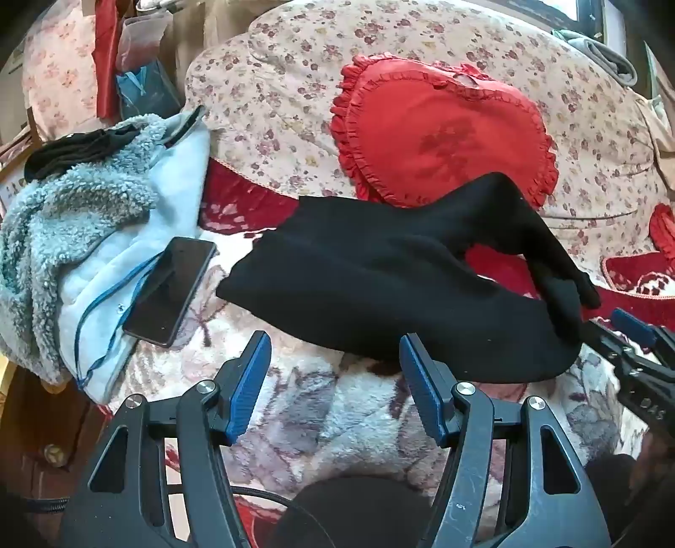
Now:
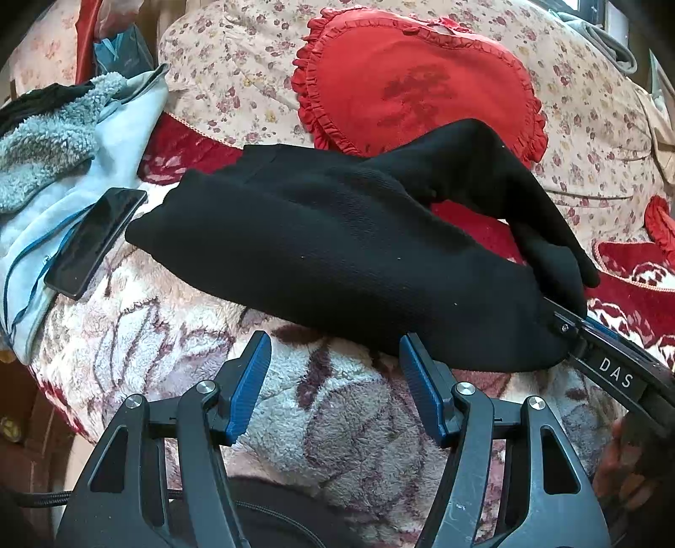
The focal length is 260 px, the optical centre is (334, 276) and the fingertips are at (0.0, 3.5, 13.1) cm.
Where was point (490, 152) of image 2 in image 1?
[511, 203]
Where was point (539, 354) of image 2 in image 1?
[547, 369]
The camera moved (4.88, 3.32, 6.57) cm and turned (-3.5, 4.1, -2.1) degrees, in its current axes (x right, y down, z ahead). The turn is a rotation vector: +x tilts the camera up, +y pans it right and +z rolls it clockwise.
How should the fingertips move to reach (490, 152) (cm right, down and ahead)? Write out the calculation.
Same point in image 1: (511, 203)
Lens distortion: too large to triangulate
Depth by eye ≈ 23.2 cm
Right of the camera ≈ 17.8 cm
Down from the camera ≈ -14.0 cm
Offset = (right, down, depth) − fingertips = (17.8, -14.0, 23.2) − (0.0, 3.5, 13.1) = (17.8, -17.5, 10.1) cm
If I closed now, would that point be between the fingertips? no
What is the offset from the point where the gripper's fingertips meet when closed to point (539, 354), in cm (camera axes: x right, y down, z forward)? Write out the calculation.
Same point in image 1: (547, 369)
Lens distortion: too large to triangulate
Depth by eye ≈ 14.2 cm
Right of the camera ≈ 15.3 cm
Down from the camera ≈ 5.9 cm
Offset = (right, down, depth) − fingertips = (15.3, 5.9, 14.2) − (0.0, 3.5, 13.1) = (15.3, 2.4, 1.1) cm
If I closed now, would that point be between the fingertips? no
